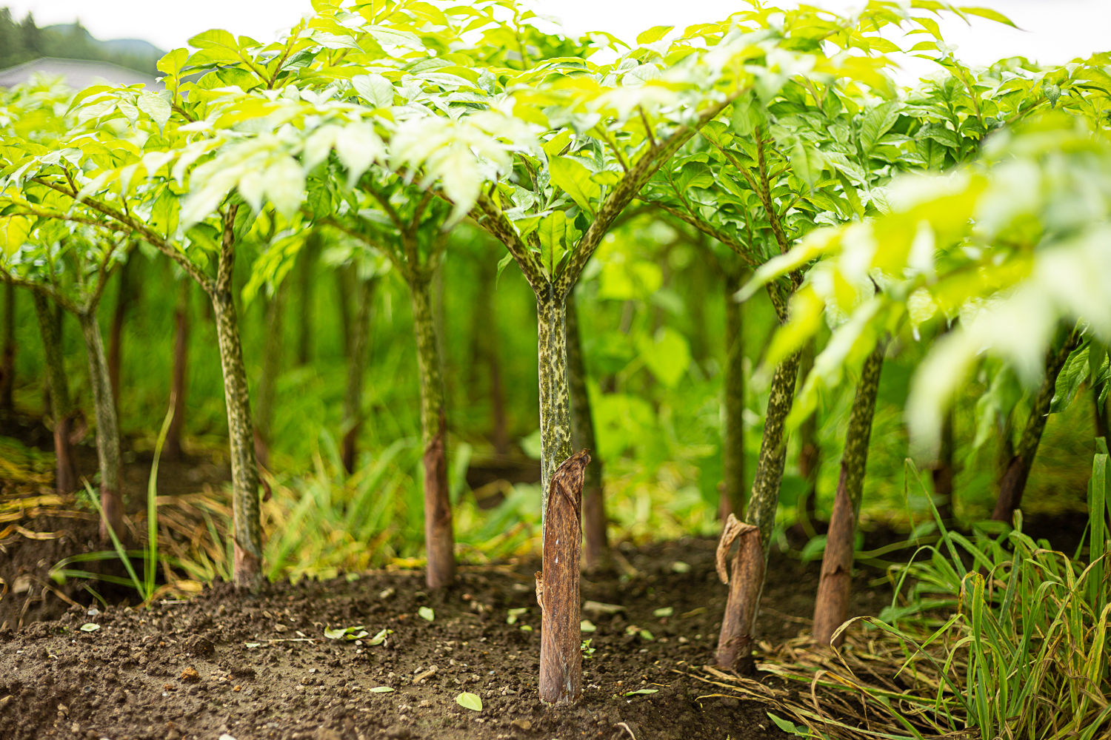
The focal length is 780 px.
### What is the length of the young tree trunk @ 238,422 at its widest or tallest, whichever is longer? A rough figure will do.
352 mm

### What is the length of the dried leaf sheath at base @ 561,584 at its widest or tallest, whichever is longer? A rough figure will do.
184 mm

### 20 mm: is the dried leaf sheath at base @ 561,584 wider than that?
Yes

